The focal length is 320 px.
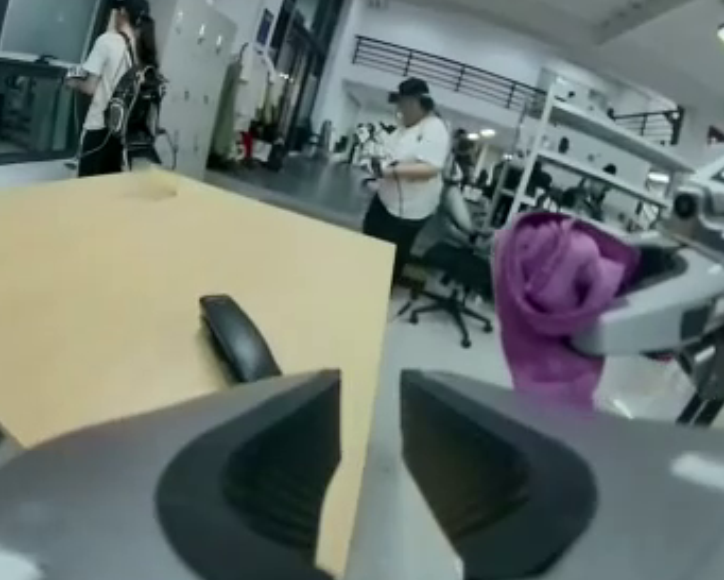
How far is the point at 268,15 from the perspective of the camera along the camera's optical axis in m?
2.88

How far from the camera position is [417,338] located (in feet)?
6.25

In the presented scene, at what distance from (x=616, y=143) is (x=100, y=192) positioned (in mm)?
3256

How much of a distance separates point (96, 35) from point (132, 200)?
2155mm

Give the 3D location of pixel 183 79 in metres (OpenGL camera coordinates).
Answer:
(-1.323, 1.460, -1.803)

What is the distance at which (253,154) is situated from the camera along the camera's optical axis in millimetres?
3750

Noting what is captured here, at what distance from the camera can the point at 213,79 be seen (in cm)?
211.9

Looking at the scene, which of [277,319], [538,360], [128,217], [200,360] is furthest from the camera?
[128,217]

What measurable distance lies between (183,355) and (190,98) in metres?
2.47

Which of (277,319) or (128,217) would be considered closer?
(277,319)

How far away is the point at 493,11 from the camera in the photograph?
6.226 feet

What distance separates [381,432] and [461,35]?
5429 millimetres

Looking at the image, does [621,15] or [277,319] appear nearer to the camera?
[277,319]

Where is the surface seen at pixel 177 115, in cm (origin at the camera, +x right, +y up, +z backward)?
(-139.5, 123.0, -193.5)

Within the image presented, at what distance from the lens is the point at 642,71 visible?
1.87 m

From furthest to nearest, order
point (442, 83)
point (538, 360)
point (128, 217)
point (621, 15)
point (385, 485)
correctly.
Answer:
point (442, 83), point (621, 15), point (385, 485), point (128, 217), point (538, 360)

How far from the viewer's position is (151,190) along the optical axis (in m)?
0.80

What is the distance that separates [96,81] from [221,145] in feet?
6.27

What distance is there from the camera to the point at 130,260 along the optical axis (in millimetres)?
492

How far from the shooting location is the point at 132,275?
46.0 centimetres

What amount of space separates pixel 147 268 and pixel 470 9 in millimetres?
3050

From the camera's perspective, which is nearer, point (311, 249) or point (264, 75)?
point (311, 249)

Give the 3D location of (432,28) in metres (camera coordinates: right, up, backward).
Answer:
(1.137, 4.080, -3.909)
